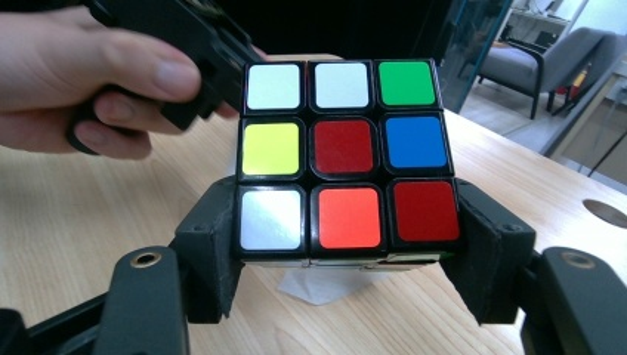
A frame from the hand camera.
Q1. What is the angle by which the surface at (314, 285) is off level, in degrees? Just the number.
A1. 1

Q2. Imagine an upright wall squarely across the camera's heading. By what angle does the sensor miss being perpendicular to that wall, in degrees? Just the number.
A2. 57

